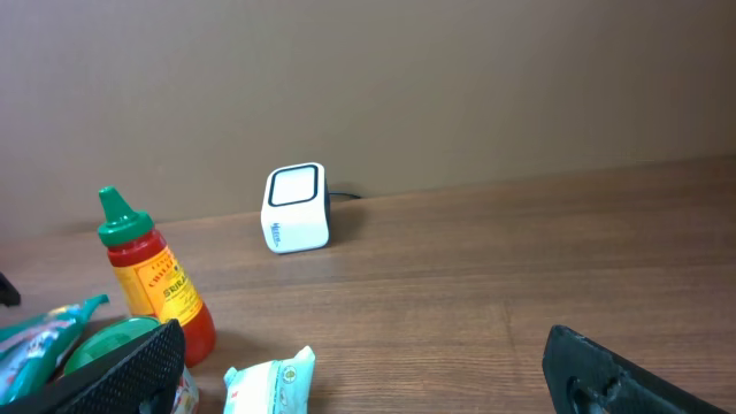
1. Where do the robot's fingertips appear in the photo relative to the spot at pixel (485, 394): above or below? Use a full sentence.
In the photo, the robot's fingertips are above the spot at pixel (485, 394).
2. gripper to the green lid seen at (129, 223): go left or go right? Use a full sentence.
Horizontally, the green lid seen at (129, 223) is offset from the gripper to the left.
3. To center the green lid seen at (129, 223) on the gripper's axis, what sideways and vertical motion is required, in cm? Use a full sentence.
The sideways and vertical offset from the gripper's axis to the green lid seen at (129, 223) is 19.4 cm left and 6.8 cm down.
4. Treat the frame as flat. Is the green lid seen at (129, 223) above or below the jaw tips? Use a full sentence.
In the frame, the green lid seen at (129, 223) is above the jaw tips.
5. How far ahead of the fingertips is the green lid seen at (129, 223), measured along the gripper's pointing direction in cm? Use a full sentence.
Ignoring sideways offset, the green lid seen at (129, 223) is ahead of the fingertips along the approach axis by 19.6 cm.
